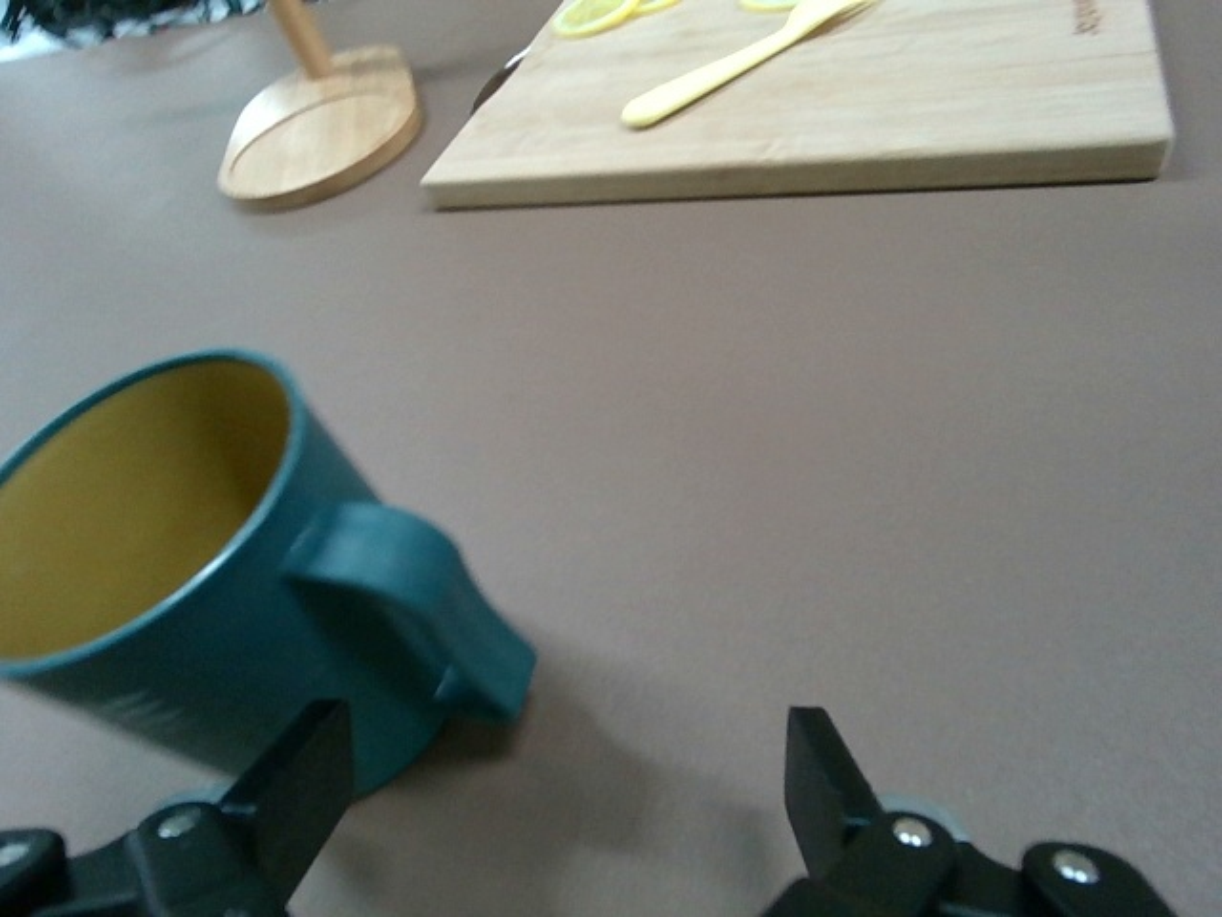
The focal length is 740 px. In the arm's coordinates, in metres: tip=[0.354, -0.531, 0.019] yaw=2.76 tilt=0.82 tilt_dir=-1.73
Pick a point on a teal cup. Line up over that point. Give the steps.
Teal cup: at (180, 635)
Spot straight below the gripper: (601, 784)
Offset right in the picture ≈ -0.050 m
Offset up in the picture ≈ 0.001 m
Picture right, in the arm's axes = (cos(yaw), sin(yaw)) = (cos(2.76), sin(2.76)) = (-0.928, 0.372)
Picture up, in the arm's axes = (-sin(yaw), cos(yaw)) = (-0.372, -0.928)
Move = offset right * picture right + offset up * picture up = -0.050 * (-0.928, 0.372) + 0.001 * (-0.372, -0.928) = (0.046, -0.020) m
Goal = tip + move = (0.354, -0.531) + (0.046, -0.020) = (0.400, -0.551) m
Length of the move = sqrt(0.046^2 + (-0.020)^2) = 0.050 m
Lined up to begin with (within 0.02 m)? 0.050 >= 0.02, so no
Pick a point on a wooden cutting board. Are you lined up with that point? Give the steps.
Wooden cutting board: at (927, 94)
Spot straight below the gripper: (601, 784)
Offset right in the picture ≈ 0.152 m
Offset up in the picture ≈ 0.271 m
Picture right, in the arm's axes = (cos(yaw), sin(yaw)) = (cos(2.76), sin(2.76)) = (-0.928, 0.372)
Picture up, in the arm's axes = (-sin(yaw), cos(yaw)) = (-0.372, -0.928)
Move = offset right * picture right + offset up * picture up = 0.152 * (-0.928, 0.372) + 0.271 * (-0.372, -0.928) = (-0.242, -0.195) m
Goal = tip + move = (0.354, -0.531) + (-0.242, -0.195) = (0.112, -0.726) m
Length of the move = sqrt((-0.242)^2 + (-0.195)^2) = 0.311 m
Lined up (within 0.02 m)? 0.311 >= 0.02, so no
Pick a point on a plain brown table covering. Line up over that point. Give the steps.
Plain brown table covering: at (867, 457)
Spot straight below the gripper: (601, 784)
Offset right in the picture ≈ 0.085 m
Offset up in the picture ≈ 0.090 m
Picture right, in the arm's axes = (cos(yaw), sin(yaw)) = (cos(2.76), sin(2.76)) = (-0.928, 0.372)
Picture up, in the arm's axes = (-sin(yaw), cos(yaw)) = (-0.372, -0.928)
Move = offset right * picture right + offset up * picture up = 0.085 * (-0.928, 0.372) + 0.090 * (-0.372, -0.928) = (-0.112, -0.052) m
Goal = tip + move = (0.354, -0.531) + (-0.112, -0.052) = (0.242, -0.583) m
Length of the move = sqrt((-0.112)^2 + (-0.052)^2) = 0.123 m
Lined up to begin with (within 0.02 m)? 0.123 >= 0.02, so no
